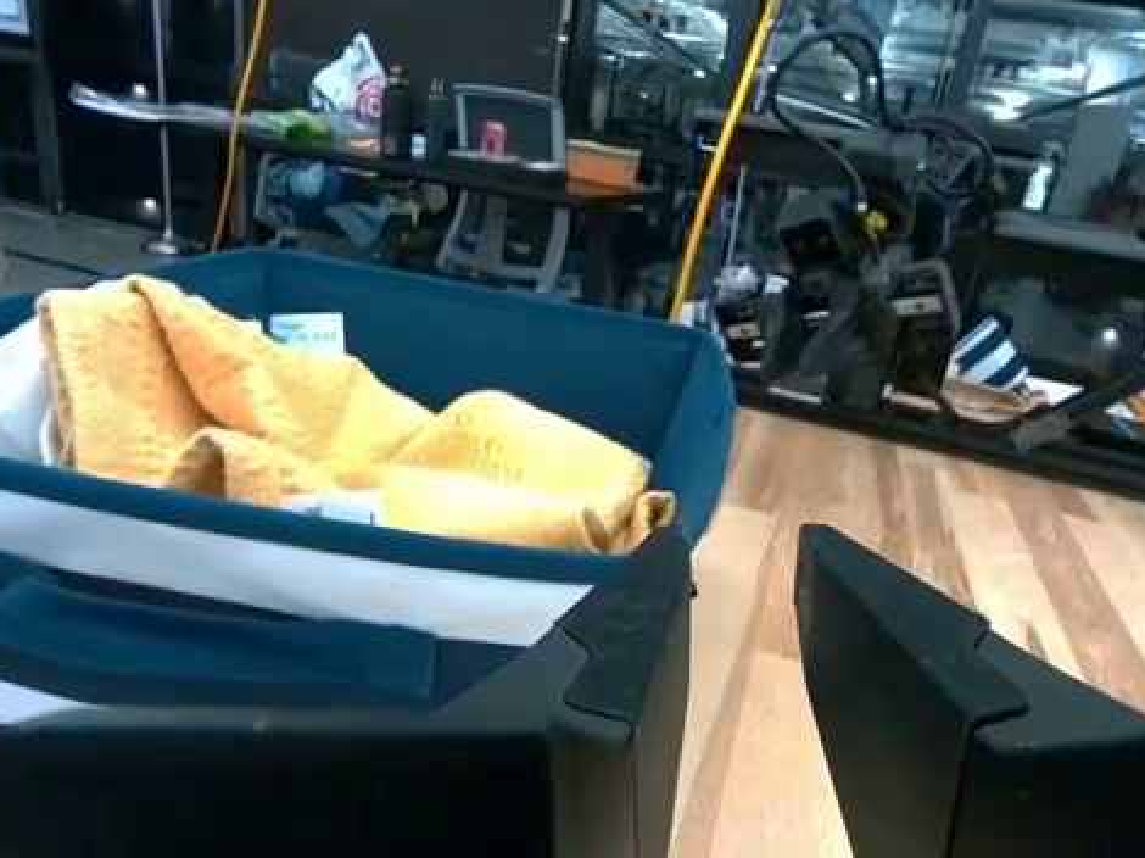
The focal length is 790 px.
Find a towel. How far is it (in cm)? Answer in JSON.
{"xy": [208, 410], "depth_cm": 27.4}
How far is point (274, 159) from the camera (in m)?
2.58
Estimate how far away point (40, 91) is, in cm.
363.9
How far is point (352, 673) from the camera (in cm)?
22.4
